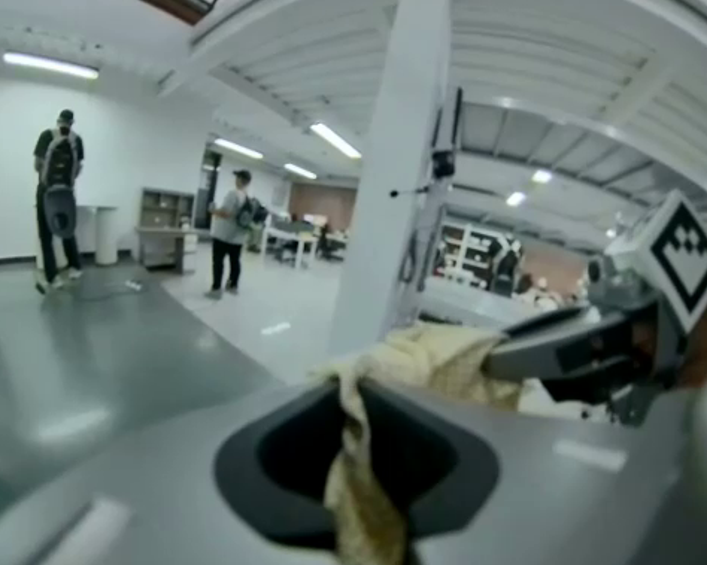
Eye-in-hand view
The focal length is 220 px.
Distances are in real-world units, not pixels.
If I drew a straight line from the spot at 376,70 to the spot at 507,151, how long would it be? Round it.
Close to 5ft.
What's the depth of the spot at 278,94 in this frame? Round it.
8ft.
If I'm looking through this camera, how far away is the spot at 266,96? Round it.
8ft or so.
